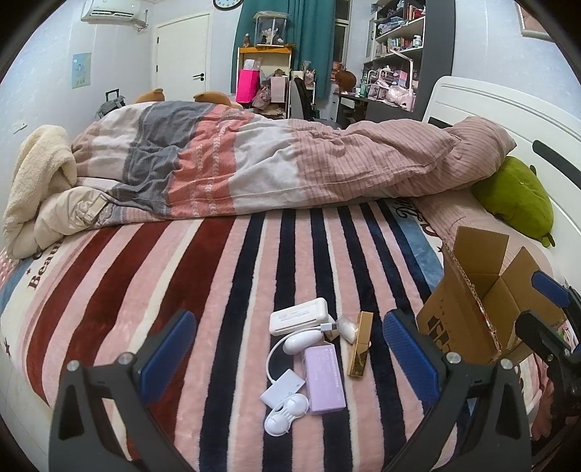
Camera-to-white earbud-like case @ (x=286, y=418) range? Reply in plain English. 0.188 metres or so.
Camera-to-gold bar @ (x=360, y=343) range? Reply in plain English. 0.257 metres or so.
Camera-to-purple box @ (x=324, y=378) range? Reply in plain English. 0.220 metres or so.
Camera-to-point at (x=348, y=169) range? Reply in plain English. 0.478 metres or so.
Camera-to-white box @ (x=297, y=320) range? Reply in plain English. 0.273 metres or so.
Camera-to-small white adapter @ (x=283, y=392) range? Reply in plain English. 0.215 metres or so.
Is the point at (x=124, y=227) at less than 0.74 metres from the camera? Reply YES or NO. YES
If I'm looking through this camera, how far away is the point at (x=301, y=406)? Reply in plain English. The camera is 0.200 metres from the point at (x=301, y=406).
